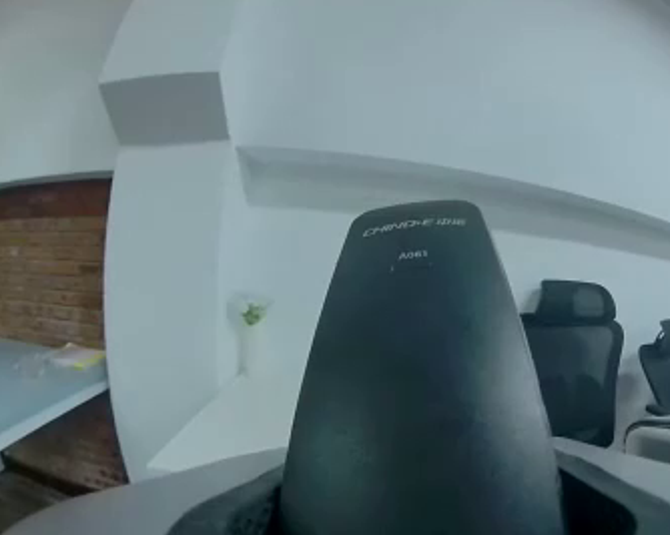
(1) Which one is less deep in the scene, the spot at (482, 167) or the spot at pixel (420, 403)?
Solution: The spot at pixel (420, 403), I think.
(2) The spot at (259, 399) — depth?
Solution: 818 millimeters.
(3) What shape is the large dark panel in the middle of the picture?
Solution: It is a tall tapered shape, narrower at the top and wider at the bottom, with rounded top corners.
(4) Find the depth of the spot at (632, 359).
Solution: Around 933 millimeters.
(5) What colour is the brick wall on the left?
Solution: Reddish brown
(6) Range to the spot at (426, 319)?
Solution: About 85 millimeters.
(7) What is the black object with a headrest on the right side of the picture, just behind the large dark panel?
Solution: An office chair
